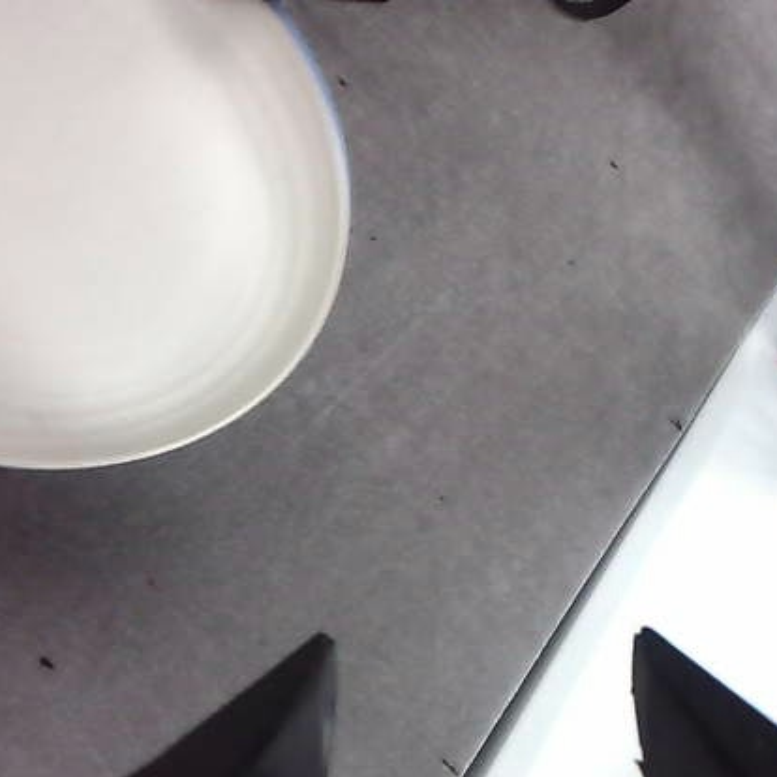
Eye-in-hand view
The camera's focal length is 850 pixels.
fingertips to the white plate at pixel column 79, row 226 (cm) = 22
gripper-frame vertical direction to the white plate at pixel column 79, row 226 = up
